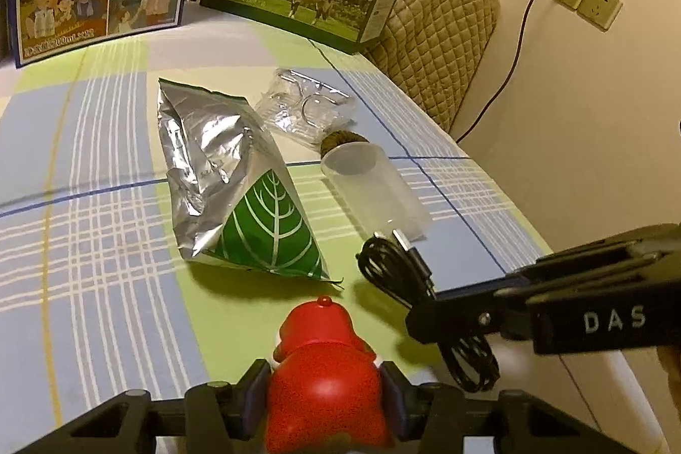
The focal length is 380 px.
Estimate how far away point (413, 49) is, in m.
0.672
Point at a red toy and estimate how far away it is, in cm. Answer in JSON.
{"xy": [326, 382], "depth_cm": 12.9}
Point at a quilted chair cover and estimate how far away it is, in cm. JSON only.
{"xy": [441, 23], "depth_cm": 64.1}
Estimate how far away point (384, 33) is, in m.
0.600
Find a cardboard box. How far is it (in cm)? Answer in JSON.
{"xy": [337, 3], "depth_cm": 40.3}
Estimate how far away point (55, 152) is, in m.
0.214
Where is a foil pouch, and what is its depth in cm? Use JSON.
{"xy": [236, 209], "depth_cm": 17.8}
